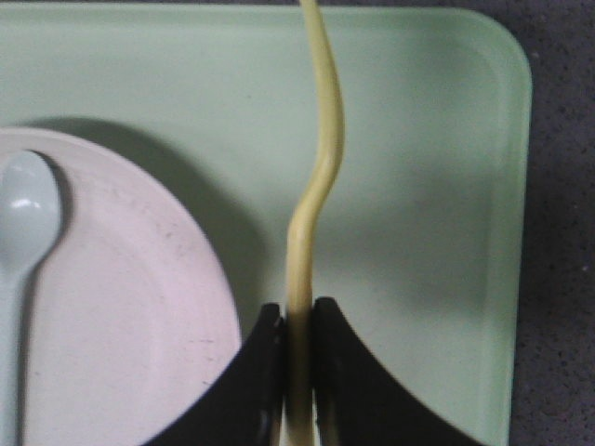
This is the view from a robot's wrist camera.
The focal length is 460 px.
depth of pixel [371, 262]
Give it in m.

0.199 m or so.

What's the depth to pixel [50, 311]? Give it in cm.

It's 20.4 cm away.

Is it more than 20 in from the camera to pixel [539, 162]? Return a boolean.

false

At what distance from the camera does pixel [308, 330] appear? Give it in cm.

Pixel [308, 330] sits about 9.8 cm away.

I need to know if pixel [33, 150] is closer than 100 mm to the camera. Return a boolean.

false

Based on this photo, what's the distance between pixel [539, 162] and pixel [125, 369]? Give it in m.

It comes to 0.199 m.

